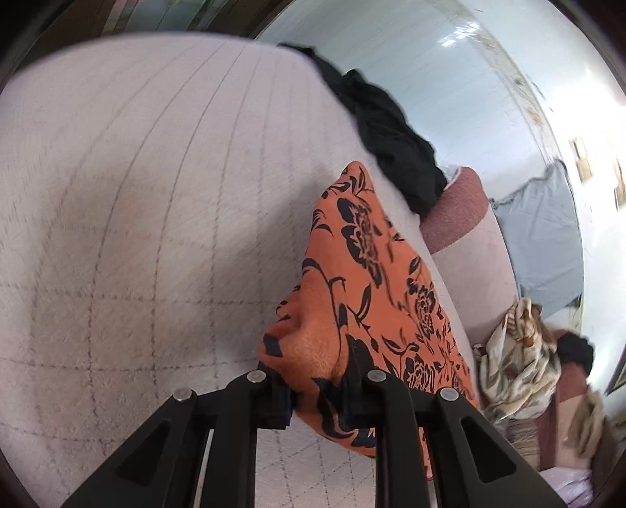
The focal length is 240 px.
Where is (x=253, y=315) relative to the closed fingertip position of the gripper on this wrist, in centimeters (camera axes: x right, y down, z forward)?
(-3.5, -0.7, 0.8)

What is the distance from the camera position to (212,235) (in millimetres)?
136

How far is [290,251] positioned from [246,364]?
0.090 meters

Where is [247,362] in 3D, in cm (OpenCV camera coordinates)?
(-3.7, 5.3, 12.5)

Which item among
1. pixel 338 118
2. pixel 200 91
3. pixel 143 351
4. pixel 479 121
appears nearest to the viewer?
pixel 143 351

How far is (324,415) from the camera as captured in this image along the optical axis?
0.081m

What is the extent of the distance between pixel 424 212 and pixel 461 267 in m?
0.198

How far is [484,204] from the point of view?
0.498m

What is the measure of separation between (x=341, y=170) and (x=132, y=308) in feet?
0.917

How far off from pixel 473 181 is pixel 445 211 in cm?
16.8

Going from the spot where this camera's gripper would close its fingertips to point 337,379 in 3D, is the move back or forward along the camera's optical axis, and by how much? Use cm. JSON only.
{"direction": "back", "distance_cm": 4.9}

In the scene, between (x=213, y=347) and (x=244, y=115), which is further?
(x=244, y=115)

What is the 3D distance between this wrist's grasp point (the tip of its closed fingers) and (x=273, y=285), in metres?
0.044

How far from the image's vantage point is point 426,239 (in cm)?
53.1

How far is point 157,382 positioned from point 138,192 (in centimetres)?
10.3

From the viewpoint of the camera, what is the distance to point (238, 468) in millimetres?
40

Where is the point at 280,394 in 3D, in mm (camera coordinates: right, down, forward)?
(-11, 42, 73)

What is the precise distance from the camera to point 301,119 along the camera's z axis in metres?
0.271

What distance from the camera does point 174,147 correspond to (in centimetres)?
13.2

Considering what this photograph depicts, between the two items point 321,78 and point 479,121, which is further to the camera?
point 479,121

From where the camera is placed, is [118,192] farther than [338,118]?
No

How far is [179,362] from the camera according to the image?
9.7cm

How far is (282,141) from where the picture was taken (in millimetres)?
225

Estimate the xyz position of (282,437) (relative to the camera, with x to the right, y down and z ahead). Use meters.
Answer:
(-0.018, 0.103, 0.118)

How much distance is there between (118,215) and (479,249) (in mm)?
661

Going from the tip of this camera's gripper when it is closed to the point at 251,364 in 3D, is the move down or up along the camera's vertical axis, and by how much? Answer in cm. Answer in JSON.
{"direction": "down", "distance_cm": 2.0}

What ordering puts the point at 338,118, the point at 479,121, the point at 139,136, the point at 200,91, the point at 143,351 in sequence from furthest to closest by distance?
the point at 479,121 > the point at 338,118 > the point at 200,91 > the point at 139,136 > the point at 143,351
